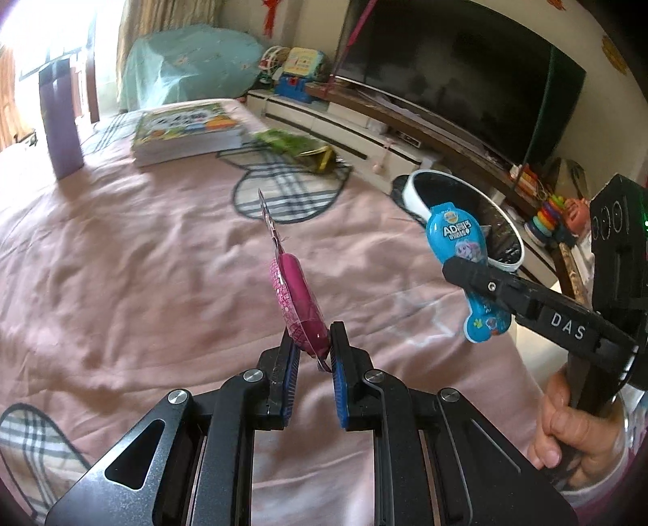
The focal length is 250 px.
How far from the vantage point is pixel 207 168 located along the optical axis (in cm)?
27.3

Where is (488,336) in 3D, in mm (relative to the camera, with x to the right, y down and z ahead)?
(114, 45, 128)

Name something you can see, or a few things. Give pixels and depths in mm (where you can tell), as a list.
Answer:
- TV [465, 73]
- pink bone-shaped snack packet [297, 307]: 93 mm
- purple tumbler [60, 121]

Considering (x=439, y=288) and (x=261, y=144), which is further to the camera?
(x=261, y=144)

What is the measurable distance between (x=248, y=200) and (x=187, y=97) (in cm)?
137.8

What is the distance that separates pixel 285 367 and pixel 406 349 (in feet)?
0.378

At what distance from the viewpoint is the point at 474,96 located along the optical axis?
2.498 ft

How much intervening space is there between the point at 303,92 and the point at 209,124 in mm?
1158

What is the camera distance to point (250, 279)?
18.3 centimetres

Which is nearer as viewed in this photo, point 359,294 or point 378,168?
point 359,294

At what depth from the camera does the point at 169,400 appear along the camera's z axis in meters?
0.062

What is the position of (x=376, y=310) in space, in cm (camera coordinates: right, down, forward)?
(5.0, 3.5, 18.7)

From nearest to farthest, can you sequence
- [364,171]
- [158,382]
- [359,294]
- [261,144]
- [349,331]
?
[158,382]
[349,331]
[359,294]
[261,144]
[364,171]

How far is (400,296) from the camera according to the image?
0.200 meters

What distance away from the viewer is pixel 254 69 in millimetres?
1213

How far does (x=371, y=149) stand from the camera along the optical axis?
1.055m

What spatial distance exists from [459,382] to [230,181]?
29.8 cm

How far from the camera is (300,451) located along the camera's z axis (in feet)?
0.365
